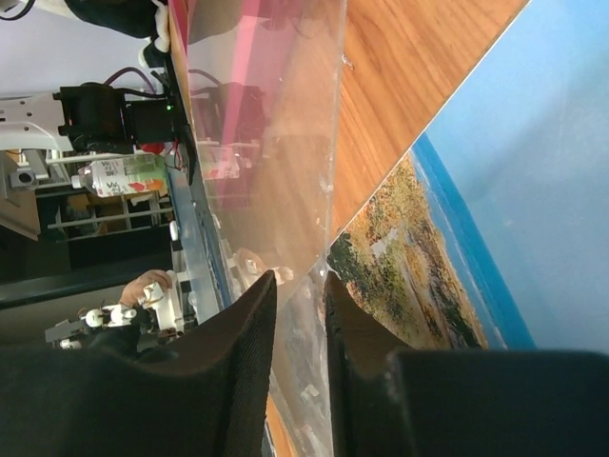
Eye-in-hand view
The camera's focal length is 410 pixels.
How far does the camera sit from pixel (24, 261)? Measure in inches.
roughly 162.2 in
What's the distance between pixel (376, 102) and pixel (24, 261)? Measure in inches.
roughly 192.4 in
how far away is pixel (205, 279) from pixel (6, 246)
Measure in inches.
roughly 173.8 in
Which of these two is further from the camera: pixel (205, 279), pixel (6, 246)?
pixel (6, 246)
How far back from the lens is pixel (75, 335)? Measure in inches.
roughly 39.5 in
